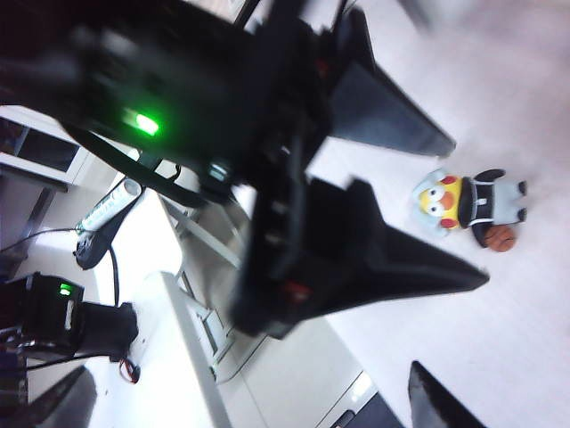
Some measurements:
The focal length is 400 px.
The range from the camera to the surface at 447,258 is 15.3 cm.
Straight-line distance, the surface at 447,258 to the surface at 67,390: 12.7 cm.
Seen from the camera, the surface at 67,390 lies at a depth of 8.5 cm.
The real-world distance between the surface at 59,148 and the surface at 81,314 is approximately 328.7 cm.
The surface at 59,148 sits 324.7 cm from the camera.
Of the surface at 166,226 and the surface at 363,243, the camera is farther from the surface at 166,226.
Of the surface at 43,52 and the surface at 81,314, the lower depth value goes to the surface at 43,52.
